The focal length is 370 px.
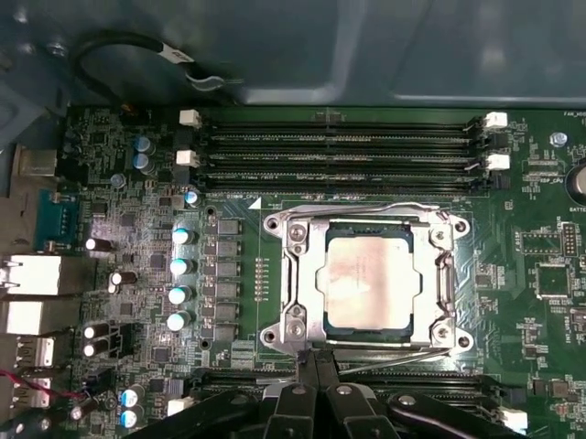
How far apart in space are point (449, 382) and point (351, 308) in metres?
0.059

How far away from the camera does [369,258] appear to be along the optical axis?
0.173 meters

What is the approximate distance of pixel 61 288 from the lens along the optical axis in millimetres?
158

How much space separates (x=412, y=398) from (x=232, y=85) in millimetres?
156

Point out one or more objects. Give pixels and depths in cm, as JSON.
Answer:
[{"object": "green motherboard", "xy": [540, 238], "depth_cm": 18.0}, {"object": "square cpu", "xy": [368, 277], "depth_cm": 17.2}]

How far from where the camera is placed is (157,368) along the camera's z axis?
0.178 metres

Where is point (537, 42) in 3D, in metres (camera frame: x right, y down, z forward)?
(0.095, -0.069, 0.138)

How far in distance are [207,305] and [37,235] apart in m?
0.089

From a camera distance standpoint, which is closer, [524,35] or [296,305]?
[524,35]

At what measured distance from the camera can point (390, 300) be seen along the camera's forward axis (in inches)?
6.71

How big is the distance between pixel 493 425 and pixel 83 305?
18.1 centimetres

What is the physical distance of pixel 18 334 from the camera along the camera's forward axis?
15.5 centimetres

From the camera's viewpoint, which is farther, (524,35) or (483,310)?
(483,310)

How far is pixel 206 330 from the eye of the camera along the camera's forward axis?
0.586 feet

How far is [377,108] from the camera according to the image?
18.9cm

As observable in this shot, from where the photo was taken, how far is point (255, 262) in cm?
18.2

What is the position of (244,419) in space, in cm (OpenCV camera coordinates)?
(-1.3, 5.4, 9.9)
